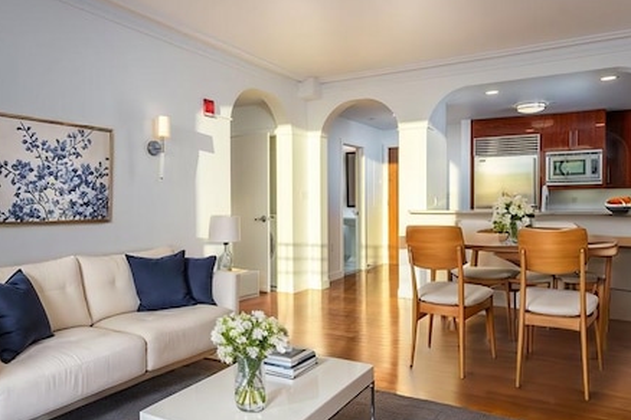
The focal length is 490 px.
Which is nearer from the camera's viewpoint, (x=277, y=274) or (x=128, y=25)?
(x=128, y=25)

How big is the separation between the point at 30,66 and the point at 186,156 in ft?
4.81

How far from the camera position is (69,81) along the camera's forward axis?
11.2ft

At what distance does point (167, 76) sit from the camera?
165 inches

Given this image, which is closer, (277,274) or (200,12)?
(200,12)

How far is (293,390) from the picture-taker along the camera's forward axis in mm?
2030

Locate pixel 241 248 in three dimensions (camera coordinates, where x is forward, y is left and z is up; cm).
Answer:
(647, 98, -50)

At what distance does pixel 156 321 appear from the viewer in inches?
117

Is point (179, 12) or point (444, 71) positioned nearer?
point (179, 12)

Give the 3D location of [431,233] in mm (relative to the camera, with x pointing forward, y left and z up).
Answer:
(3340, -791, -161)

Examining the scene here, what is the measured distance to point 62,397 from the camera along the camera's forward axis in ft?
7.55

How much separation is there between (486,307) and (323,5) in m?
2.56

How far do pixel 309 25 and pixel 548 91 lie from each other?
367 centimetres

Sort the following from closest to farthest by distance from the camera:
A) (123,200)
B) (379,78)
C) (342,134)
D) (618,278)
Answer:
(123,200), (618,278), (379,78), (342,134)

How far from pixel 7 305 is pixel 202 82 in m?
2.77

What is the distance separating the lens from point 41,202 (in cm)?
321

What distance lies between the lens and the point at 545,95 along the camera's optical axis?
21.4 ft

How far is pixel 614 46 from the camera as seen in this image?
454 cm

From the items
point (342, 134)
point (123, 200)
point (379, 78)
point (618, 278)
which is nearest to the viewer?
point (123, 200)

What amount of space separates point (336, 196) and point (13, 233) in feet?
15.5

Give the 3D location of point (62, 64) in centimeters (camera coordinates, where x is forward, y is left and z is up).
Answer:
(337, 176, 102)

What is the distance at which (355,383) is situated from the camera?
7.03 feet

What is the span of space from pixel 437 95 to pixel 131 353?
417 cm
